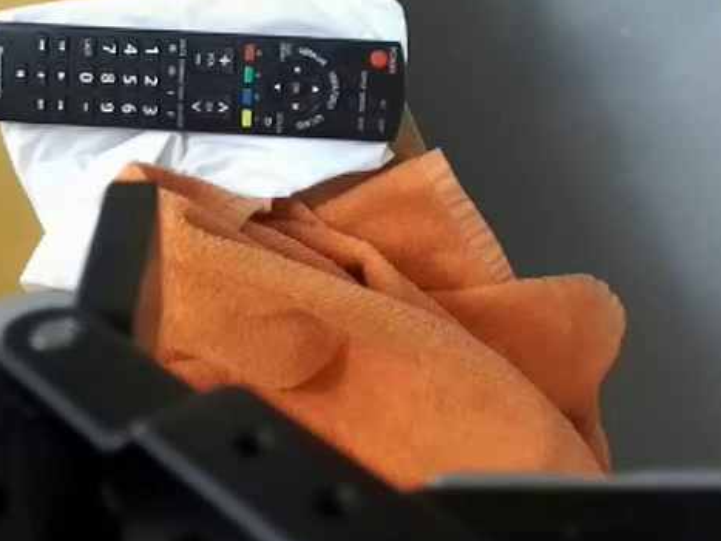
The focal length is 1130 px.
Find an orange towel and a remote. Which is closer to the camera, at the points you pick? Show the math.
Orange towel: at (343, 305), depth: about 46.2 cm
Remote: at (261, 85), depth: about 55.2 cm
Comparison: 46.2 < 55.2
Closer to the camera: orange towel
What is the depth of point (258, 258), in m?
0.458
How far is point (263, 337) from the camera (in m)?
0.479
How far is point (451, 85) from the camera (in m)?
0.816
